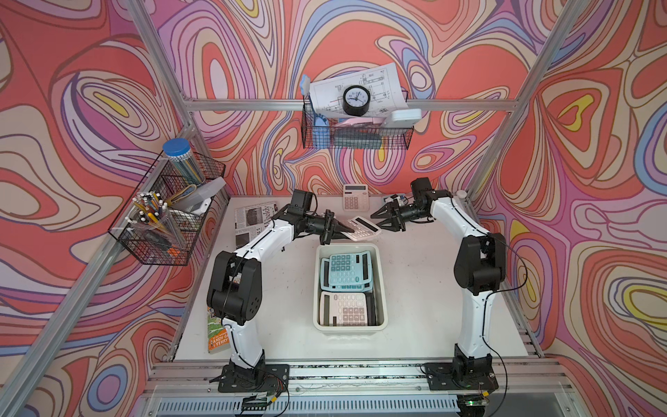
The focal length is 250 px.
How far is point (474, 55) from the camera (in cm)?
81.1
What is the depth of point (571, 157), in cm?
71.7
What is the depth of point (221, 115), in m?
0.953
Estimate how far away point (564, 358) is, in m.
0.754
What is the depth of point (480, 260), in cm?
57.3
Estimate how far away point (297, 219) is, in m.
0.688
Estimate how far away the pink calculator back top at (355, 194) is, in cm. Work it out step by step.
Endpoints: (342, 194), (368, 194)
Actual size ≈ 12.4 cm
Apparent size = 368 - 342 = 26 px
Distance from the camera = focal length · actual size / apparent size = 250 · 12.4 / 26 = 119.2 cm
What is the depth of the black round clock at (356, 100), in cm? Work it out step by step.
Endpoints: (343, 100), (370, 100)
Actual size ≈ 8.6 cm
Apparent size = 370 - 343 = 27 px
Distance from the camera = focal length · actual size / apparent size = 250 · 8.6 / 27 = 79.6 cm
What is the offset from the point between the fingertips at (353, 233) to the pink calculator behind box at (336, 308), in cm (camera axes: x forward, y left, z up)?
-1.5, 5.4, -23.4
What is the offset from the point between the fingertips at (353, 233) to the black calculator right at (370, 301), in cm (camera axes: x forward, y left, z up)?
0.0, -5.5, -21.9
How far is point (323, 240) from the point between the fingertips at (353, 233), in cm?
10.4
